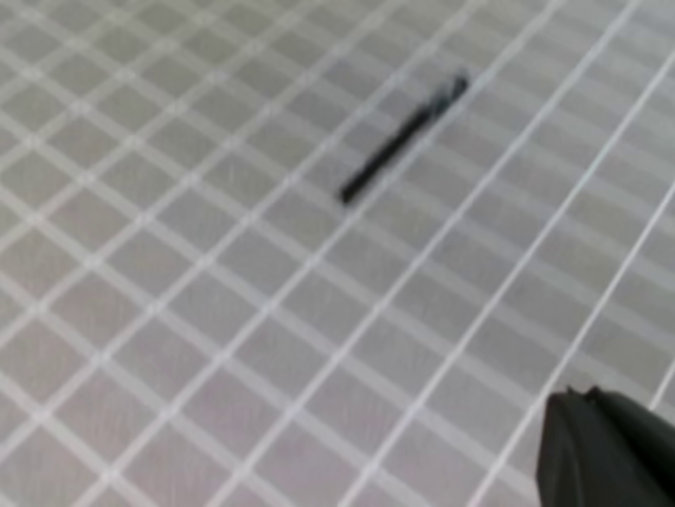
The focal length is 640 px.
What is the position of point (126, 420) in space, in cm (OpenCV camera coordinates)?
(-10.1, 7.5, 32.5)

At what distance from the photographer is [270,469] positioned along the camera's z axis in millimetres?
317

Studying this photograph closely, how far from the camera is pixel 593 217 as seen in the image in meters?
0.40

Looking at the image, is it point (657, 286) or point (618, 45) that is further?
point (618, 45)

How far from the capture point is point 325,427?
0.33 meters

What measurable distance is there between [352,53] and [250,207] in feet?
0.49

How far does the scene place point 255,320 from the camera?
35.5 cm

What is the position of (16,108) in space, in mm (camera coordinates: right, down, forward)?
(-201, -107, 420)

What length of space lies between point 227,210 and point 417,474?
0.19 meters

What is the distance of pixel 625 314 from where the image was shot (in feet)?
1.21

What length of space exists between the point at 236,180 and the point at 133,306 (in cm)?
10.3

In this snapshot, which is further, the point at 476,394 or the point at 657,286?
the point at 657,286

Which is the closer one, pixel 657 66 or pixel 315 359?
pixel 315 359

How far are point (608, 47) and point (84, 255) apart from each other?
0.40 m

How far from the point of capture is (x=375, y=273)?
0.37m

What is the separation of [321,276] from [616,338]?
169mm

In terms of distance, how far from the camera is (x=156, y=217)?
0.39m

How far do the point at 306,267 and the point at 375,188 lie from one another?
0.07 m

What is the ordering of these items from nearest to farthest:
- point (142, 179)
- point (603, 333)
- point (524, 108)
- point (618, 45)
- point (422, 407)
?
point (422, 407) < point (603, 333) < point (142, 179) < point (524, 108) < point (618, 45)

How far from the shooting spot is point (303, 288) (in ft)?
1.20

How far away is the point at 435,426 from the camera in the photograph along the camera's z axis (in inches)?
13.02

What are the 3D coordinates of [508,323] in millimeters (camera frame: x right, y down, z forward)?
(102, 29, 361)

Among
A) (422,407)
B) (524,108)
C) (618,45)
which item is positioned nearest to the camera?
(422,407)
